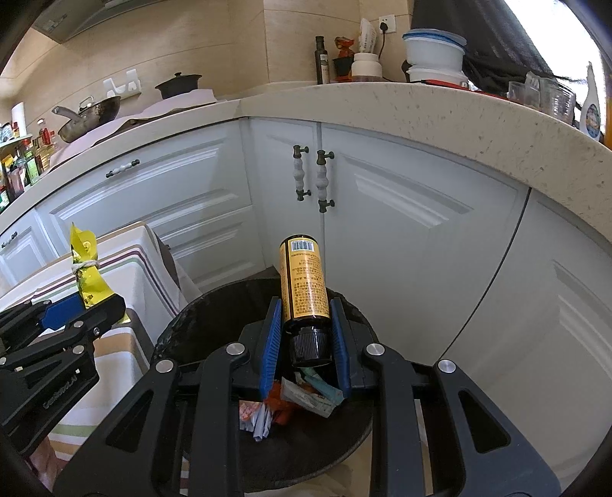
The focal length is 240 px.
> How far away does pixel (368,298) sit from the point where this was shot? (Unit: cm) Number only.
44.3
> How far away does pixel (251,137) sit from the point where this was shot? (Unit: cm) Number only.
68.7
> How far away does pixel (233,334) sit from the point where this was shot? (Unit: cm) Number only.
33.5
